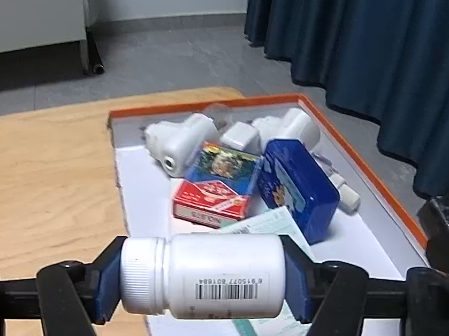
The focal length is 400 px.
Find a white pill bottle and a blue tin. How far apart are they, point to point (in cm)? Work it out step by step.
White pill bottle: at (205, 284), depth ≈ 12.0 cm
Blue tin: at (299, 188), depth ≈ 32.2 cm
Offset in the image plane ≈ 7.4 cm
Depth offset = 32.2 − 12.0 = 20.2 cm
Total distance = √(offset in the image plane² + depth offset²) = √(7.4² + 20.2²) = 21.5 cm
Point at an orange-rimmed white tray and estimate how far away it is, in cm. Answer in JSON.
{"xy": [362, 242], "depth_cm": 33.9}
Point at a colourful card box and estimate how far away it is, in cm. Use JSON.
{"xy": [224, 166], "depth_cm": 34.7}
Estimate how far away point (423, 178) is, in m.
1.021
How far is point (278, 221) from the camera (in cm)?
28.8
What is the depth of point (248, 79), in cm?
149.6
